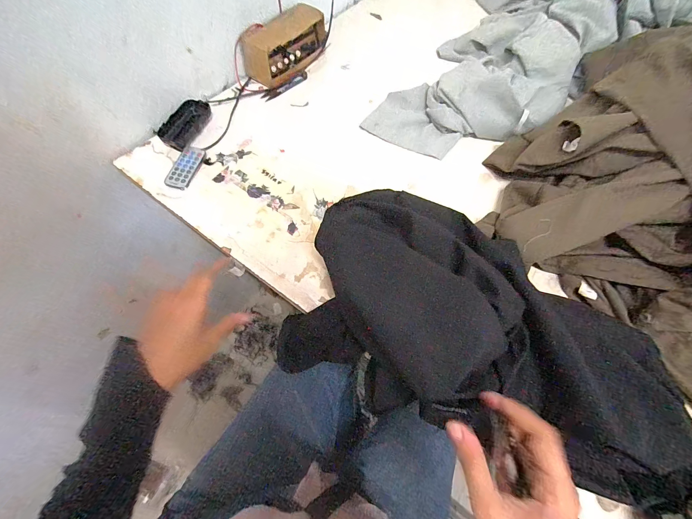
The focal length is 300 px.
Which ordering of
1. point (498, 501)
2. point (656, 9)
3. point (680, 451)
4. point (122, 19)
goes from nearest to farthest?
1. point (498, 501)
2. point (680, 451)
3. point (122, 19)
4. point (656, 9)

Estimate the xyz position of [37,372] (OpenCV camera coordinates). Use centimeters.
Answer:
(-60.6, 22.1, 58.0)

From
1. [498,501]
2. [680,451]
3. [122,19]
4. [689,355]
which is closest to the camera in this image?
[498,501]

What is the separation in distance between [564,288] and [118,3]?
73.5 cm

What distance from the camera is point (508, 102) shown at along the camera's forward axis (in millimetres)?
520

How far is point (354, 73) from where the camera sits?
0.622 m

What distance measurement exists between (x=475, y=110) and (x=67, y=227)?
28.75 inches

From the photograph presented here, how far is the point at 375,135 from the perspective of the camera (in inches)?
21.60

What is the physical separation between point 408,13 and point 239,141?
0.562m

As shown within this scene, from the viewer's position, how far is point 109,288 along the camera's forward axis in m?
0.635

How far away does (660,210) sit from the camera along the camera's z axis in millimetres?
362

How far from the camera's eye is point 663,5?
0.521m

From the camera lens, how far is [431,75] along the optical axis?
61.2 centimetres

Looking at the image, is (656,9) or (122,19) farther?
(656,9)

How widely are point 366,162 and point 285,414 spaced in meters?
0.452

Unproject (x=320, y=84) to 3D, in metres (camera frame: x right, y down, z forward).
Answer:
(-0.052, -0.359, 0.606)

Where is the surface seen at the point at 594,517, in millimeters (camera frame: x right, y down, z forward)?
(259, 269, 308)

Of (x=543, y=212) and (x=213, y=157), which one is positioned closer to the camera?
(x=543, y=212)

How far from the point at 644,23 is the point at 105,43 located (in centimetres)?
91.4

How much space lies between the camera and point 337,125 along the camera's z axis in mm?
559

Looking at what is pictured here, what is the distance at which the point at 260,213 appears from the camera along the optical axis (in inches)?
18.50

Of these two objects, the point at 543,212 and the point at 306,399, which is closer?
the point at 543,212

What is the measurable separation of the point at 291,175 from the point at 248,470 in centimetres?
46.3
